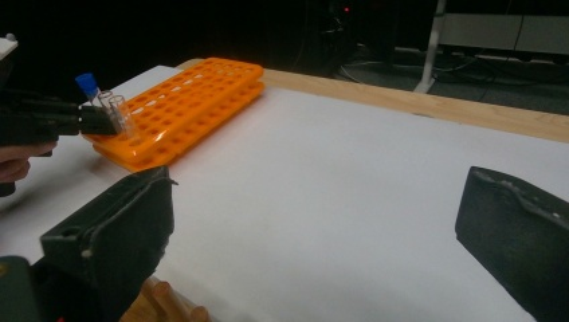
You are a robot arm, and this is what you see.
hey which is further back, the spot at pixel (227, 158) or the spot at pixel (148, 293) spot at pixel (227, 158)
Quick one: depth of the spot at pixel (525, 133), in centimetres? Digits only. 36.2
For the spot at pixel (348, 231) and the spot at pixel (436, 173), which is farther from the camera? spot at pixel (436, 173)
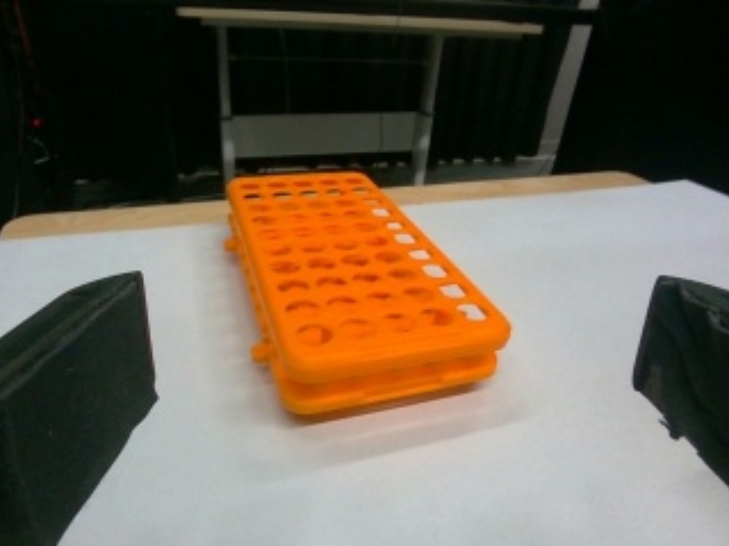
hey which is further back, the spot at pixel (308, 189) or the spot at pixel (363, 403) spot at pixel (308, 189)
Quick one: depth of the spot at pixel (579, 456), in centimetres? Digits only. 25.6
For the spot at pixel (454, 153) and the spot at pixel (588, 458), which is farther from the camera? spot at pixel (454, 153)
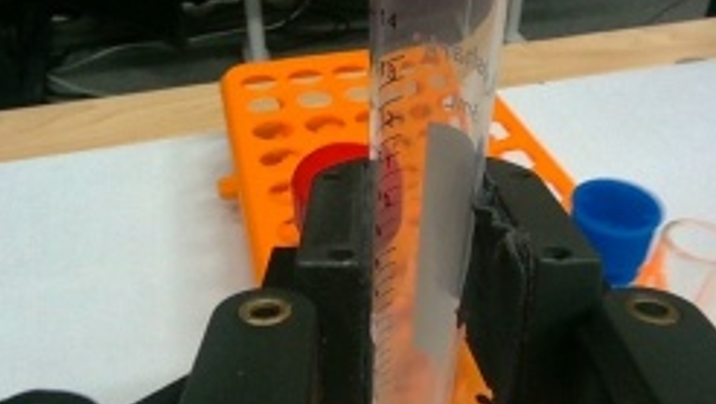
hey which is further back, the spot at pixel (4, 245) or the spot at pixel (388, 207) spot at pixel (4, 245)
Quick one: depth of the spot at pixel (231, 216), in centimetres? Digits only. 30.0
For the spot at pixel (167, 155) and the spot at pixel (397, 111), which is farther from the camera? spot at pixel (167, 155)
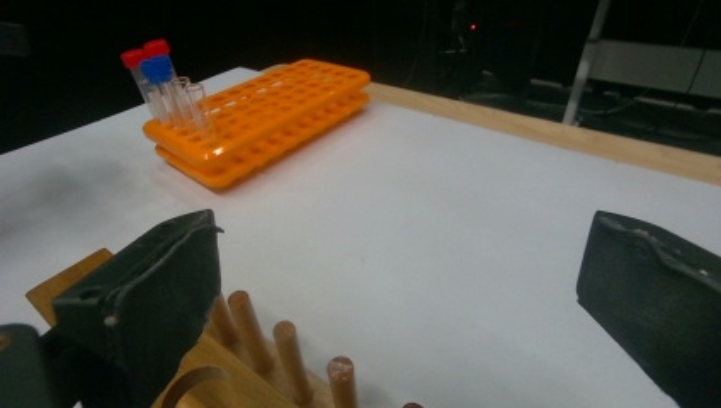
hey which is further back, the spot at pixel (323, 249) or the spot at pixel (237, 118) spot at pixel (237, 118)
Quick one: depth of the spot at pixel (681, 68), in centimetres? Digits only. 128.4
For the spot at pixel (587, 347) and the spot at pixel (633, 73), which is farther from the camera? spot at pixel (633, 73)
